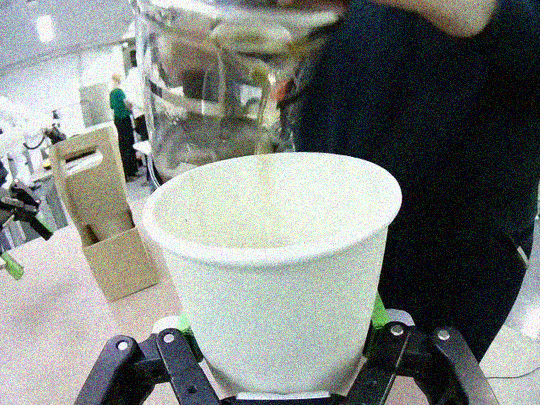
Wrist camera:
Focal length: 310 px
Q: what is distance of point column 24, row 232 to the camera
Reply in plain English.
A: In this image, the depth of point column 24, row 232 is roughly 6 ft.
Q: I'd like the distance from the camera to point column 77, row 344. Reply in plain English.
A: The camera is separated from point column 77, row 344 by 1 ft.
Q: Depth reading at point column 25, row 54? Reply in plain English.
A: The camera sees point column 25, row 54 at a depth of 12 ft.
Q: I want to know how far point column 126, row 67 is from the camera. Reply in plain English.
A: The depth of point column 126, row 67 is 18 ft.
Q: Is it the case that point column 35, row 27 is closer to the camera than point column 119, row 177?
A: No.
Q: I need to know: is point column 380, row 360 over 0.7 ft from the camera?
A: No.
